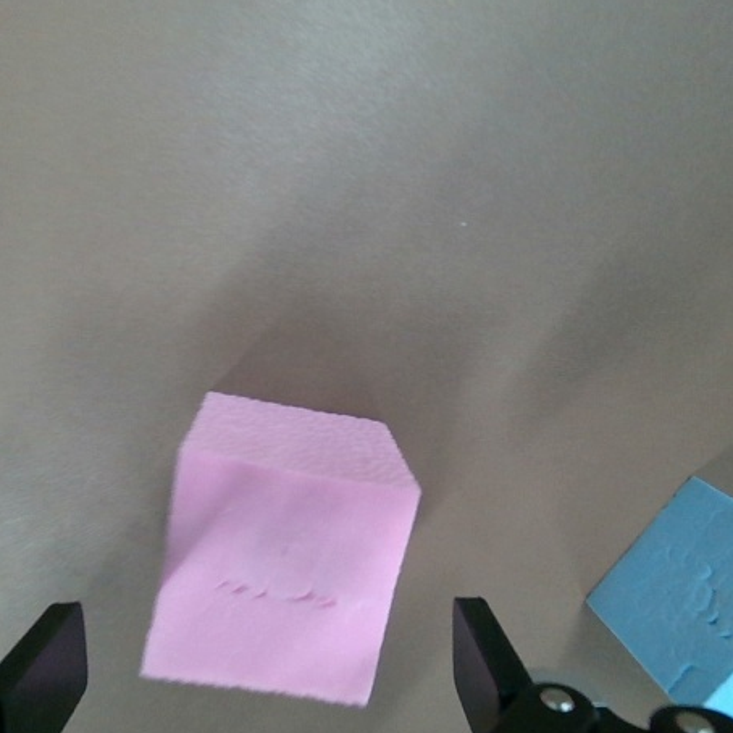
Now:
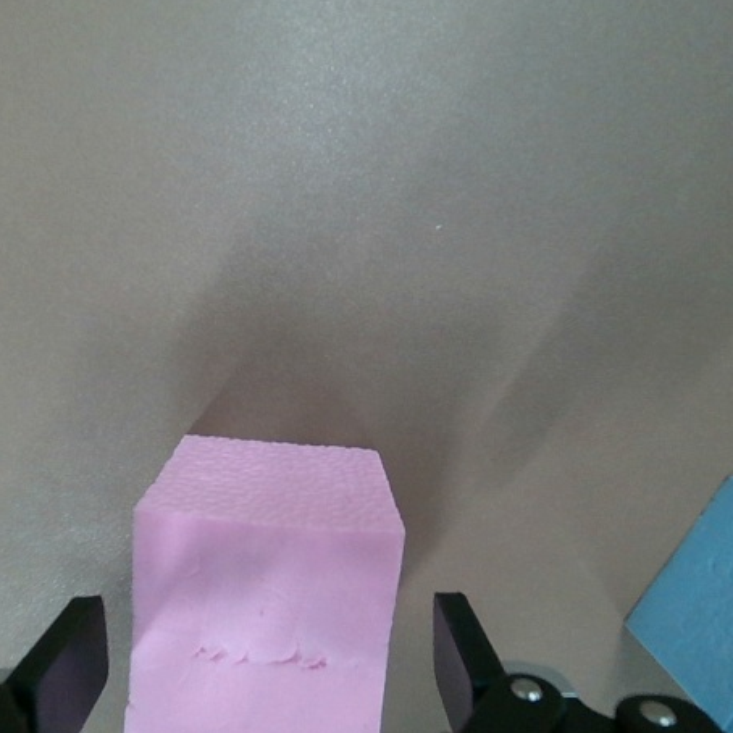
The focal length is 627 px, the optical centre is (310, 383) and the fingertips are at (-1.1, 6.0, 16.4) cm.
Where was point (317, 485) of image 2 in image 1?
[337, 446]
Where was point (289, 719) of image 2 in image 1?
[297, 651]
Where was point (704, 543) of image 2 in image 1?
[664, 533]
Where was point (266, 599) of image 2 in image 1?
[288, 541]
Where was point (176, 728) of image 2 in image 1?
[194, 651]
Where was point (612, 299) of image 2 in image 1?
[610, 307]
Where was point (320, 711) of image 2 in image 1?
[326, 645]
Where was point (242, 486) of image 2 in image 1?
[271, 440]
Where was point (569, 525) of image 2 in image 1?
[548, 507]
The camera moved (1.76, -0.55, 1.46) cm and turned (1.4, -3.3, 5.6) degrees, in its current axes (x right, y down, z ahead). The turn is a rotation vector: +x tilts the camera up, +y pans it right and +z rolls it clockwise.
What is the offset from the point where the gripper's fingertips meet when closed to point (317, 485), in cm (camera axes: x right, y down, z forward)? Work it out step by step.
Same point in image 1: (337, 446)
Lens distortion: small
Without the rotation = (337, 446) rotated by (-1.4, 3.3, -5.6) degrees = (380, 457)
Parallax in x = 380 - 317 = 63 px
Pixels from centre = 380 - 310 = 70 px
Depth = (focal length * move right - pixels from centre * move ahead) / parallax = (627 * 1.76 - 70 * 1.46) / 63 = (1103.52 - 102.2) / 63 = 1001.32 / 63 = 15.9 cm
Right of the camera = (x - centre x) * depth / focal length = (317 - 310) * 15.9 / 627 = 0.2 cm
Down from the camera = (y - centre y) * depth / focal length = (485 - 383) * 15.9 / 627 = 2.6 cm
Offset = (right, down, depth) - fingertips = (0.2, 2.6, 15.9) - (-1.1, 6.0, 16.4) = (1.3, -3.4, -0.5) cm
Would the fingertips close on that exact spot? no
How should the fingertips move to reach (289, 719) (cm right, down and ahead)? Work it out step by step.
Same point in image 1: (297, 651)
Lens distortion: small
Without the rotation = (297, 651) rotated by (-1.4, 3.3, -5.6) degrees = (360, 668)
Parallax in x = 360 - 289 = 71 px
Pixels from centre = 360 - 310 = 50 px
Depth = (focal length * move right - pixels from centre * move ahead) / parallax = (627 * 1.76 - 50 * 1.46) / 71 = (1103.52 - 73) / 71 = 1030.52 / 71 = 14.5 cm
Right of the camera = (x - centre x) * depth / focal length = (289 - 310) * 14.5 / 627 = -0.5 cm
Down from the camera = (y - centre y) * depth / focal length = (719 - 383) * 14.5 / 627 = 7.8 cm
Offset = (right, down, depth) - fingertips = (-0.5, 7.8, 14.5) - (-1.1, 6.0, 16.4) = (0.6, 1.8, -1.9) cm
Would the fingertips close on that exact spot? maybe
